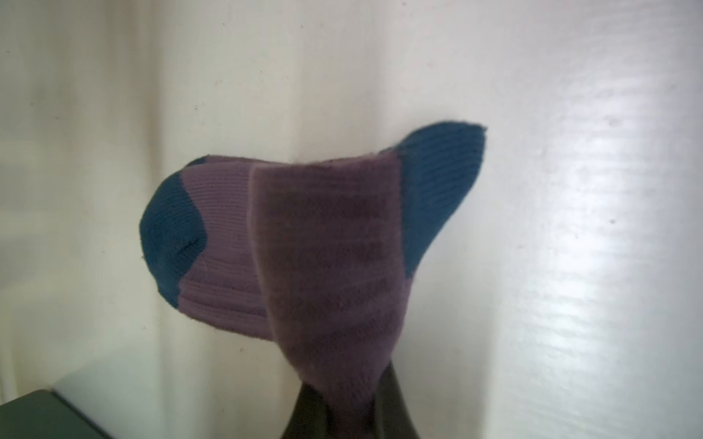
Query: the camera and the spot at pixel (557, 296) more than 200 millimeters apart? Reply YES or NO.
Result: NO
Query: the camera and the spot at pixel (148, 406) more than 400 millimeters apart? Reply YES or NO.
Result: NO
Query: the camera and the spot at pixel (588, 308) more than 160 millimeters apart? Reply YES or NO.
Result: NO
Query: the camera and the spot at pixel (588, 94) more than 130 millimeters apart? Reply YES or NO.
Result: NO
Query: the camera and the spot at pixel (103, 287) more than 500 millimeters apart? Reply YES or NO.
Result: NO
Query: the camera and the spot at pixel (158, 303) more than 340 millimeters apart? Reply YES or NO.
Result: NO
